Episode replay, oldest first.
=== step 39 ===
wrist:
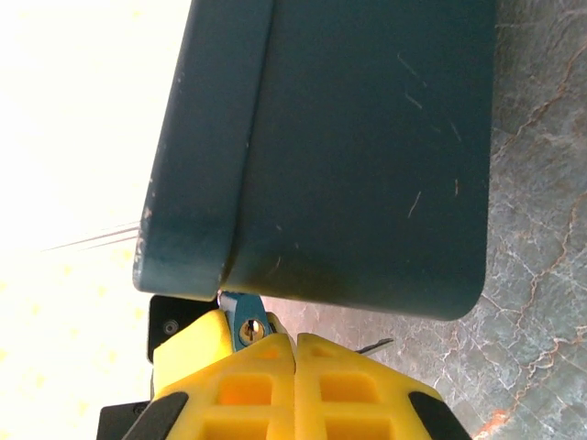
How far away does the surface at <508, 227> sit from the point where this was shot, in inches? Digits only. 5.1
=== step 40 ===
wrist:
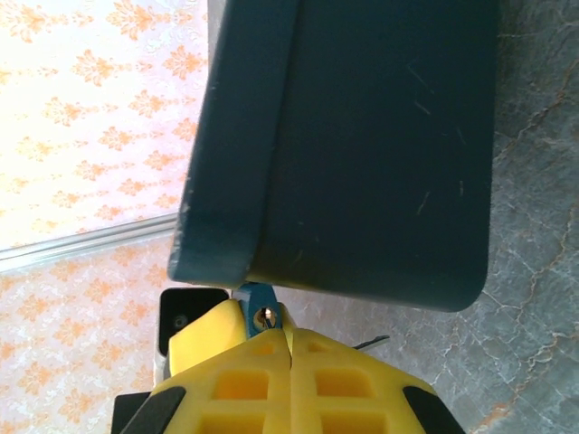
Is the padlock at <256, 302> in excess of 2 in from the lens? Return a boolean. True
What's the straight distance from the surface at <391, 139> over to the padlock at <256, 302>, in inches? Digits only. 2.8
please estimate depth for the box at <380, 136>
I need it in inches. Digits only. 3.2
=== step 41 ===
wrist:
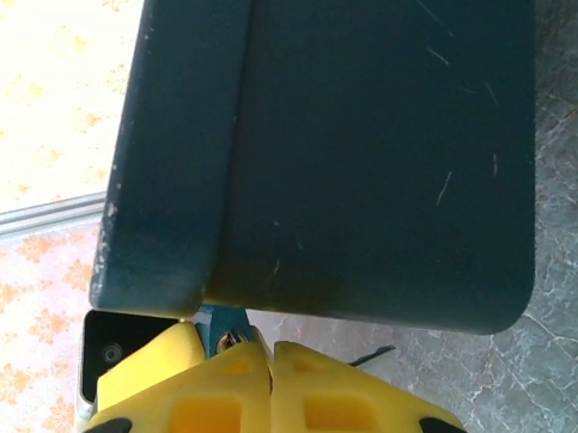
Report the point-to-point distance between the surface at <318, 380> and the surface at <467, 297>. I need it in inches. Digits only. 1.3
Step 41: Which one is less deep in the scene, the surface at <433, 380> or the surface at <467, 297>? surface at <467, 297>
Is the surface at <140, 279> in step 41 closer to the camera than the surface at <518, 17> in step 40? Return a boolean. True
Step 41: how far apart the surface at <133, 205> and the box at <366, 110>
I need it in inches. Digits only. 1.7
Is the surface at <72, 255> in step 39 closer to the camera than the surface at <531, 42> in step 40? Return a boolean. False
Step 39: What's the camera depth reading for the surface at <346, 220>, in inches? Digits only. 3.2
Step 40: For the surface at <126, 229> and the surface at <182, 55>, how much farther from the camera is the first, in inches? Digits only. 11.7
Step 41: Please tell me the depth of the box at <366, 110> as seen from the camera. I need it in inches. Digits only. 3.3
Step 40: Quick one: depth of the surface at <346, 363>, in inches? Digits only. 2.9
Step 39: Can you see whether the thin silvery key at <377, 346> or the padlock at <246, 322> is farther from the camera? thin silvery key
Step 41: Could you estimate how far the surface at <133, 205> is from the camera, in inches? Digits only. 2.8
